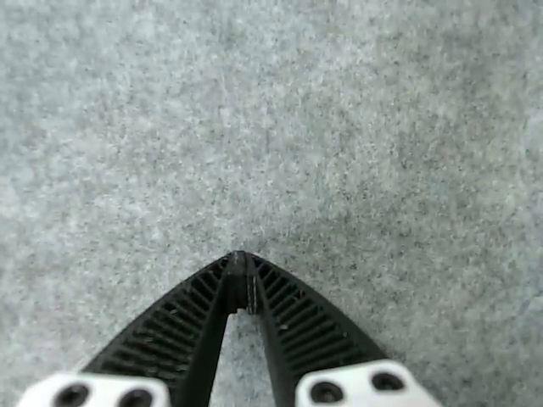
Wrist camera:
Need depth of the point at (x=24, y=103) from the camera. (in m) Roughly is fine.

0.13

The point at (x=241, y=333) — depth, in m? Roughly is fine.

0.12

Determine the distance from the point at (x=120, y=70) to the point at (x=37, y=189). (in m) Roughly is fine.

0.05

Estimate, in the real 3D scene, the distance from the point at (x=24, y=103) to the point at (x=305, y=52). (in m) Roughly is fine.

0.10

